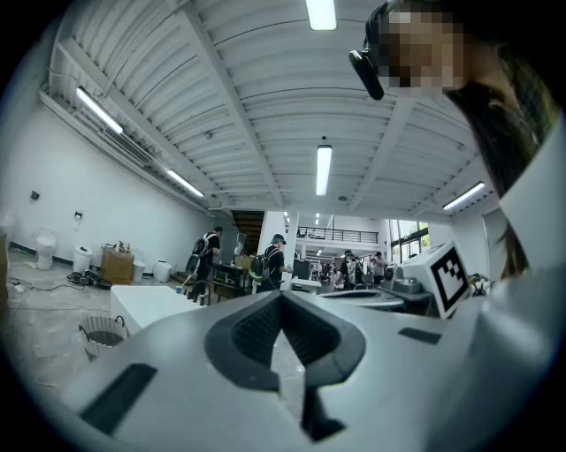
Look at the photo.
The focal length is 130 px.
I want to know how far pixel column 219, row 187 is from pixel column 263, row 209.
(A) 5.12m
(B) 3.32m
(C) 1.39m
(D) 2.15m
(C)
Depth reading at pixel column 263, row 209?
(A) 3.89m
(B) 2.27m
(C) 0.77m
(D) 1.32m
(A)
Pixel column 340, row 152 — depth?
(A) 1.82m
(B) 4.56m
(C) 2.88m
(A)
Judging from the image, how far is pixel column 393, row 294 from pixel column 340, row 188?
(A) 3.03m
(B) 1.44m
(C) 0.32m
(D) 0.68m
(A)
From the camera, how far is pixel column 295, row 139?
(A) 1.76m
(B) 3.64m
(A)
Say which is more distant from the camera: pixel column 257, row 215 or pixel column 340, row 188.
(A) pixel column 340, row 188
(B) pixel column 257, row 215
(B)
